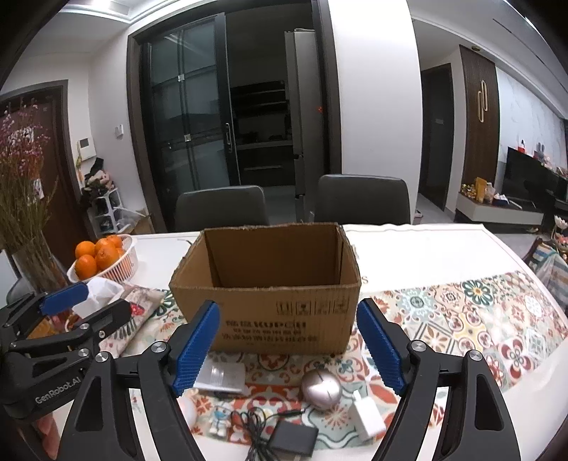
### Of the white plug seen at 365,420 and the spot at 192,313, which lies nearer to the camera?
The white plug seen at 365,420.

### Assess if the spot at 322,431 is at a larger distance from the camera than the silver flat case seen at 222,377. Return a boolean.
False

### Checking: how far is the small white figurine seen at 219,422 from my camera right now?
197 millimeters.

### depth from camera for the spot at 249,236
355 millimeters.

### For this image, determine the depth of the silver mouse seen at 321,389.
227 millimeters.

### Find the distance between the spot at 244,172 and the camera.
3249 millimeters.

### Estimate the distance from the camera to the spot at 198,384.
245 millimeters.

